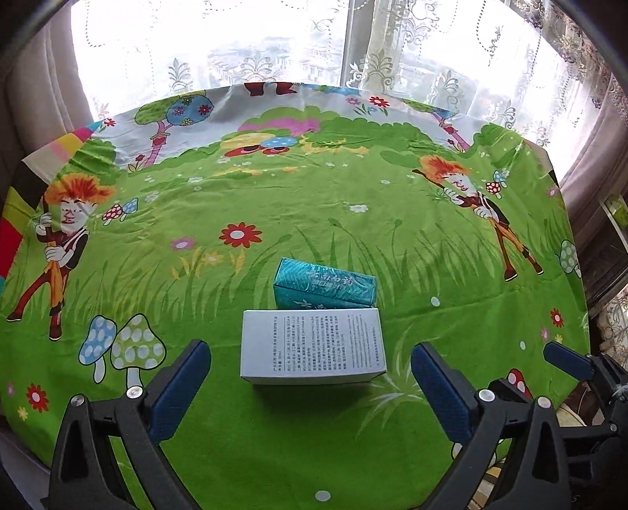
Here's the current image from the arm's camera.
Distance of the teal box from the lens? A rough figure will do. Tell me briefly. Maybe 16 cm.
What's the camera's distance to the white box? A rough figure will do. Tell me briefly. Estimated at 13 cm.
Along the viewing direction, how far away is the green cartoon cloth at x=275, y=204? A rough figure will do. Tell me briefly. 25 cm, roughly.
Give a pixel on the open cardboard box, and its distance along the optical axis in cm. No open cardboard box in view, so I can't say.
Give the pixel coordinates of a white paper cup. I can't tell, because I don't see any white paper cup.
